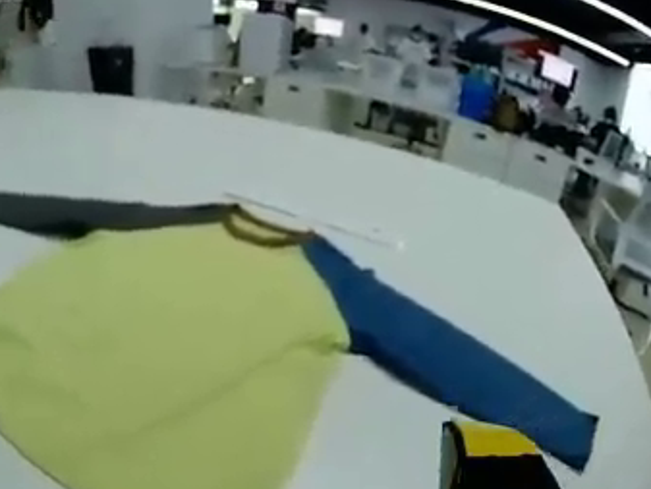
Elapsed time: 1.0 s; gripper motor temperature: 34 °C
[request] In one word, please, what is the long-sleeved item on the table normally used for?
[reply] Wearing
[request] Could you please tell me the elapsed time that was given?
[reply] The elapsed time given is 1.0 s.
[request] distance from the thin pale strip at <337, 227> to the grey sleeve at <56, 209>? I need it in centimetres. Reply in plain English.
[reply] The Euclidean distance from the thin pale strip at <337, 227> to the grey sleeve at <56, 209> measures 42.9 centimetres.
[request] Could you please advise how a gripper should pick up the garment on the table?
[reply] Pinch the fabric gently at an edge and lift it slowly so that it doesn't bunch up or snag.
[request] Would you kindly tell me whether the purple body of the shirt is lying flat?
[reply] The body of the shirt is actually yellow-green rather than purple, and it is lying mostly flat on the table.
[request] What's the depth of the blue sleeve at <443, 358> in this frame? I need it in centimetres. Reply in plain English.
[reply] The camera depth at the blue sleeve at <443, 358> is 40.7 centimetres.
